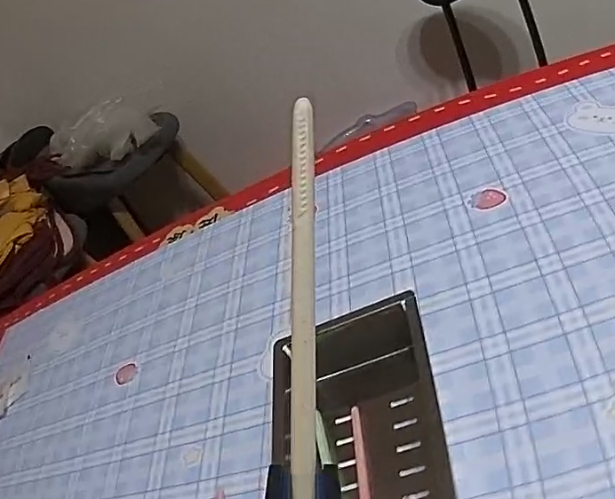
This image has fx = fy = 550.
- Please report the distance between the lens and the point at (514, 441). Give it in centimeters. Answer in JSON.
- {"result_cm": 26.5}
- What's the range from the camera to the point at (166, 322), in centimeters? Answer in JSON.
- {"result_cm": 51.2}
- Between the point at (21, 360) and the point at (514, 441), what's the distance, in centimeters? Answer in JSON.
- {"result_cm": 60.5}
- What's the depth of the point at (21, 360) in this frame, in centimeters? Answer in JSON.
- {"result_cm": 62.9}
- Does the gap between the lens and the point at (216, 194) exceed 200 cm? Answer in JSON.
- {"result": false}
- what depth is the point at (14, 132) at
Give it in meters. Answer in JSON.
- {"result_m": 1.323}
